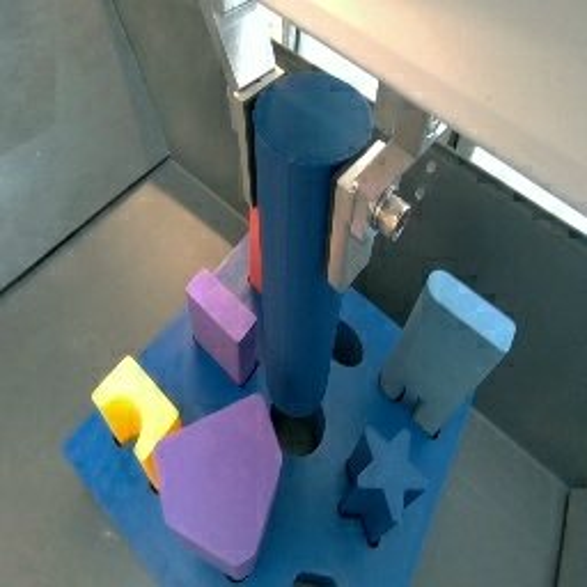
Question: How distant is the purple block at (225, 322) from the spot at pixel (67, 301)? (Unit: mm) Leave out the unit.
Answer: 211

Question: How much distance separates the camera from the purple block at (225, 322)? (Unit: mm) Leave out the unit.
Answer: 247

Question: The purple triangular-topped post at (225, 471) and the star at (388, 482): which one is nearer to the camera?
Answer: purple triangular-topped post

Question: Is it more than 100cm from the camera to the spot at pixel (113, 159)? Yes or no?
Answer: no

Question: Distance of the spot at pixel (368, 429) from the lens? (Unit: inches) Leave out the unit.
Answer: 8.8

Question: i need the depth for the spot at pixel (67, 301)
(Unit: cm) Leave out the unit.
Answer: 35.8

